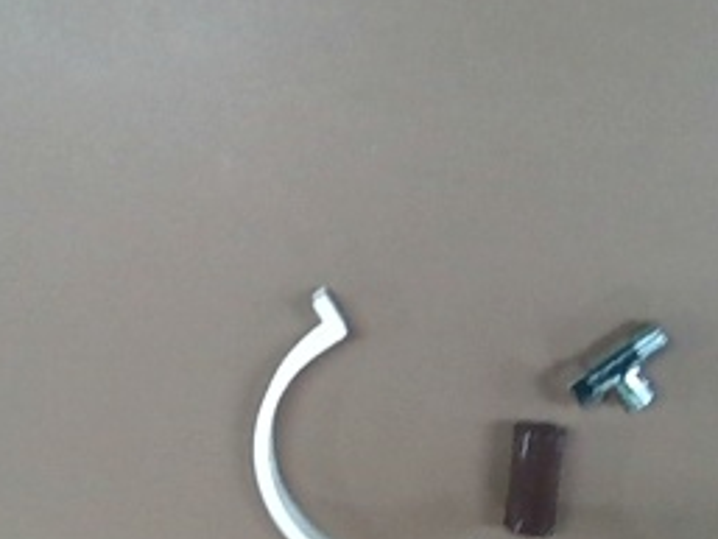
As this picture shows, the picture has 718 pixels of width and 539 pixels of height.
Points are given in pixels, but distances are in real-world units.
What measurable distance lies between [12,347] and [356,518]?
226 millimetres

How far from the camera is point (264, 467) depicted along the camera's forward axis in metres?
0.608

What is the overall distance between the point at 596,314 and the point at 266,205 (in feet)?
0.635

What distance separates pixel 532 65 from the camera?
60.0 cm

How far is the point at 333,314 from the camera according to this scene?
60.1 cm

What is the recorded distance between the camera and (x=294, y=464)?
62.8 centimetres

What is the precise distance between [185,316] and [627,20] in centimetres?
28.9

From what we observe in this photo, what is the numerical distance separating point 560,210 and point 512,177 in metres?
0.032

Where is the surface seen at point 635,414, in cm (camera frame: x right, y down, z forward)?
(15.6, 8.3, 61.7)

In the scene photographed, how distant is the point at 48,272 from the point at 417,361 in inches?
8.61

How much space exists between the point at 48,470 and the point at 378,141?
275 millimetres

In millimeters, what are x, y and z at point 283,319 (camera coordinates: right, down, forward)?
(-44, 30, 619)

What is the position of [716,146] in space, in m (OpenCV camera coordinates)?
(0.191, -0.064, 0.600)

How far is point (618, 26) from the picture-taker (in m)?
0.596

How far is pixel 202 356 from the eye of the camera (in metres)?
0.623

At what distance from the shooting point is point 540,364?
61.7 cm

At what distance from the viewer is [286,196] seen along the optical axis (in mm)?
612

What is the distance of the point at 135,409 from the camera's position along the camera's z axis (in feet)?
2.061
